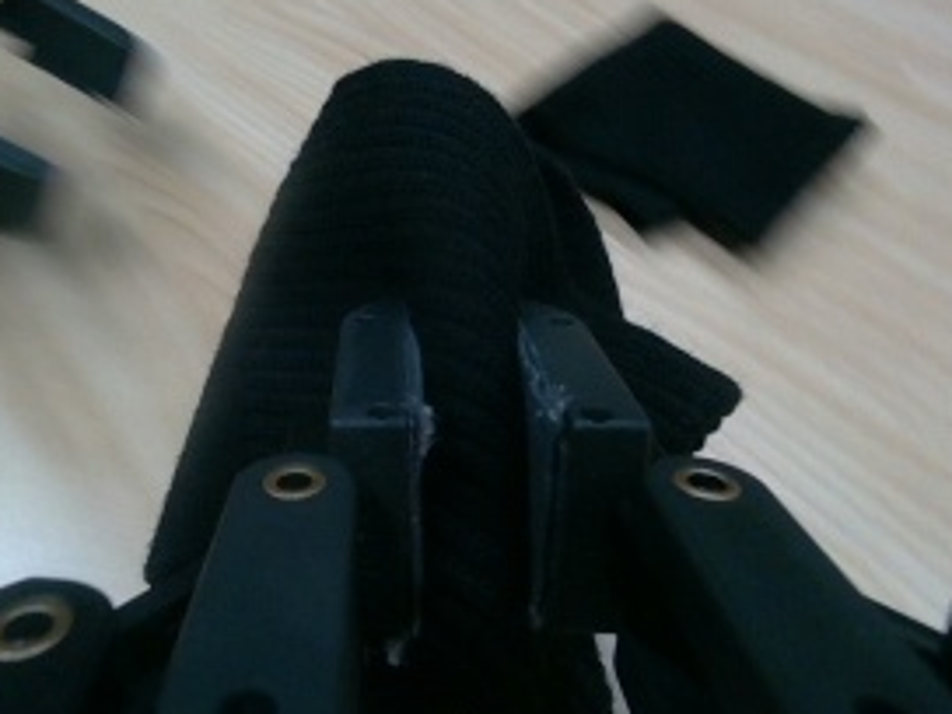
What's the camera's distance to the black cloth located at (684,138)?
Relative to the camera, the black cloth located at (684,138) sits at a depth of 26cm.

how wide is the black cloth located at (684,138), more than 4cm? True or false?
True.

